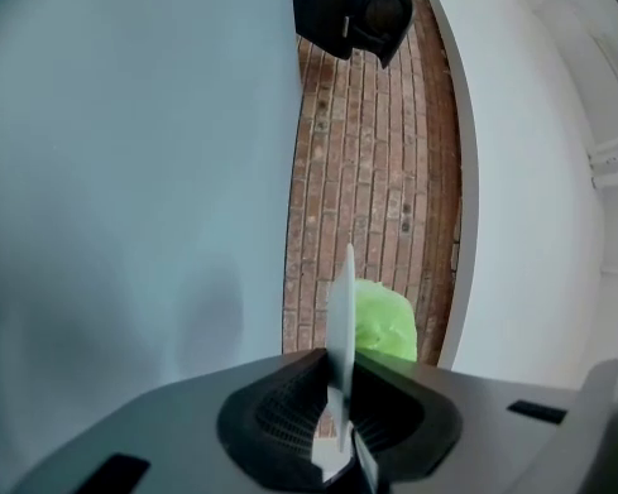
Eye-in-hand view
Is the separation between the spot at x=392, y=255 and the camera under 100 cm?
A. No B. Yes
B
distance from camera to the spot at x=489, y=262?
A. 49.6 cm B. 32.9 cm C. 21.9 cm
A
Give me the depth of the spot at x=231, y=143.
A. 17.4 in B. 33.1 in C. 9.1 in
C
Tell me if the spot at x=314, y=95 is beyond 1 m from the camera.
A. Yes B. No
B
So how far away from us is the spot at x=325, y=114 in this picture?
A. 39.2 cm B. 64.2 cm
B
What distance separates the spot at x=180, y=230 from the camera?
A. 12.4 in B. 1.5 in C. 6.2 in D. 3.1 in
C
